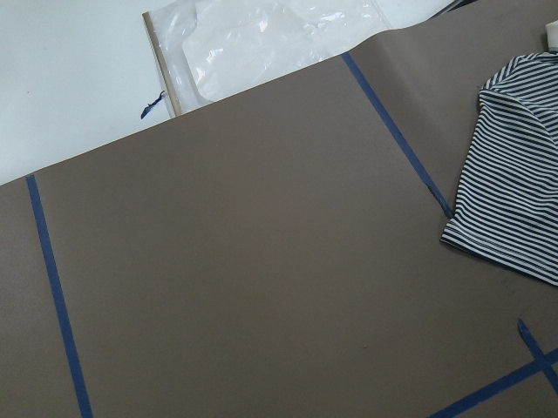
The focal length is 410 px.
(1) Is the spot at pixel <95, 350> set back farther from the camera than the spot at pixel <178, 14>?
(A) No
(B) Yes
Solution: A
(2) Give me the depth of the spot at pixel <152, 37>.
(A) 450 millimeters
(B) 964 millimeters
(C) 307 millimeters
(D) 659 millimeters
Solution: D
(3) The spot at pixel <207, 131> closer than 320 millimeters to the lens?
(A) Yes
(B) No
Solution: B
(4) Tell me how far into the scene the spot at pixel <476, 347> sits, measured from the camera.
(A) 264 millimeters
(B) 381 millimeters
(C) 549 millimeters
Solution: B
(5) If I'm looking through this camera, how far away is the spot at pixel <159, 205>?
(A) 942 millimeters
(B) 210 millimeters
(C) 99 millimeters
(D) 445 millimeters
Solution: D
(6) I'd like the distance from the camera to the spot at pixel <225, 283>.
(A) 411 millimeters
(B) 293 millimeters
Solution: A
